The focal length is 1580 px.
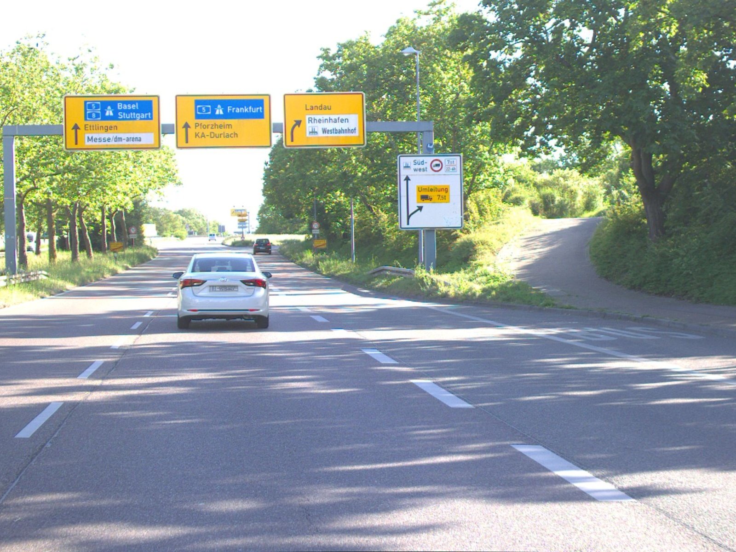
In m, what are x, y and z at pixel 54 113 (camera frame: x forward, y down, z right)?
(67.33, -6.86, -13.36)

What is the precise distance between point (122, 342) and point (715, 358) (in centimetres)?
902

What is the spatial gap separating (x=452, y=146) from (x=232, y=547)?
2205 inches

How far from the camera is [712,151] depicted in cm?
4069

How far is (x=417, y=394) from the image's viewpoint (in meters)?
16.3

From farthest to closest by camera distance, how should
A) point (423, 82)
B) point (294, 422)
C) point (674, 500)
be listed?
1. point (423, 82)
2. point (294, 422)
3. point (674, 500)

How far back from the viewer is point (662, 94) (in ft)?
123

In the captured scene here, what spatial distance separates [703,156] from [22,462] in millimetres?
32546

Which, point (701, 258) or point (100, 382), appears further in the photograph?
point (701, 258)

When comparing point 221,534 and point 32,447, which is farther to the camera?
point 32,447

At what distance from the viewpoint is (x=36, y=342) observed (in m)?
24.3

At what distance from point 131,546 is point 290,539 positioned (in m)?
0.82

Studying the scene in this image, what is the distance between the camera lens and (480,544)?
314 inches

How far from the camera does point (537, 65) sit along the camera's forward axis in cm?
4129

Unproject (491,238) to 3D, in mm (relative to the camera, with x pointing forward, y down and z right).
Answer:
(53217, -1253, 4177)

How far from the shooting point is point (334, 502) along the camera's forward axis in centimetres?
936

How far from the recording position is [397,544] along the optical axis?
805 cm

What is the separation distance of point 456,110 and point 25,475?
5393 centimetres

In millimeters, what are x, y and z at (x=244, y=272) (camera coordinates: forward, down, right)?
(29349, -69, -2287)

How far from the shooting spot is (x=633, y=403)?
1552 centimetres

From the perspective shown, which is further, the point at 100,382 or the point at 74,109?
the point at 74,109

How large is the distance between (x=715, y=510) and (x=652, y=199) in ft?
144

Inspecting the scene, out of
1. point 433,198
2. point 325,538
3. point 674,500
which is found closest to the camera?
point 325,538
